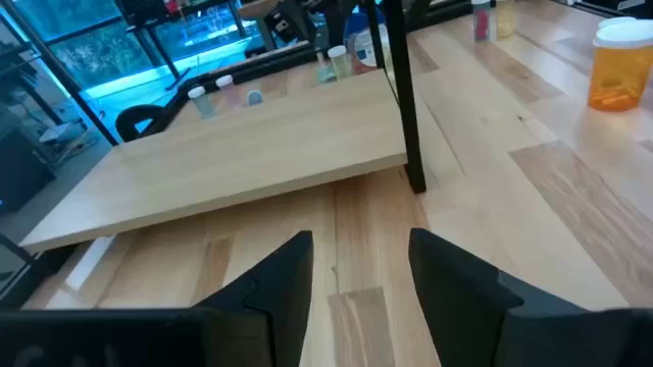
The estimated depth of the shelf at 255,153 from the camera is 34 centimetres.
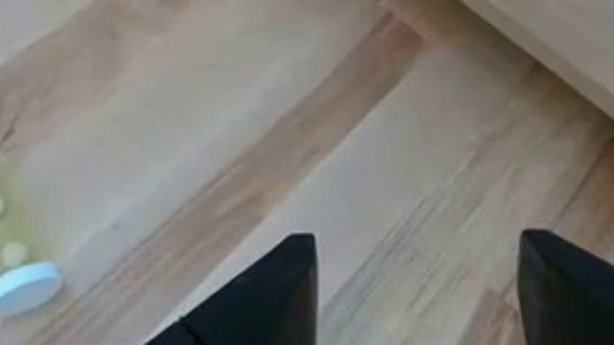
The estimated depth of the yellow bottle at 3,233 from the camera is 28 centimetres.
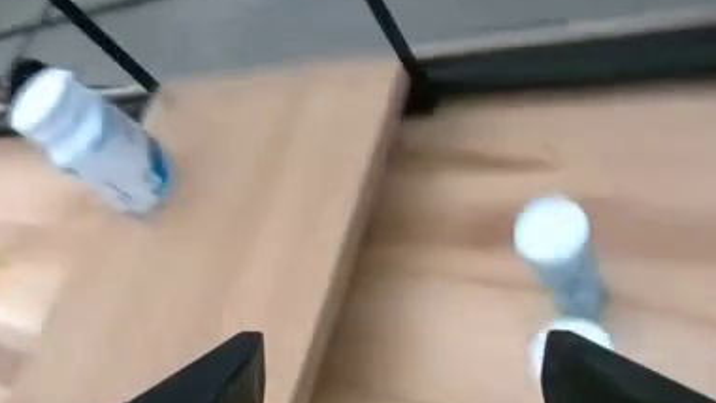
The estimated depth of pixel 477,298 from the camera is 29 centimetres.
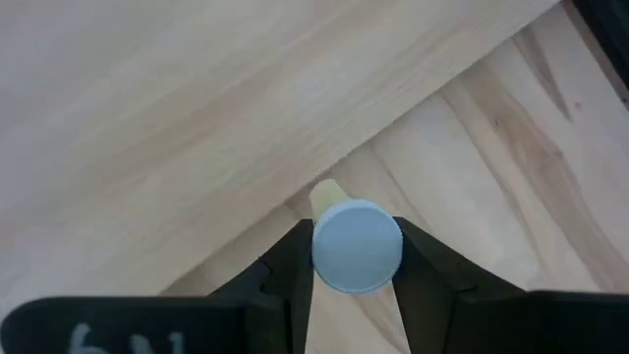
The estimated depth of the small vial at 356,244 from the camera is 9 centimetres.
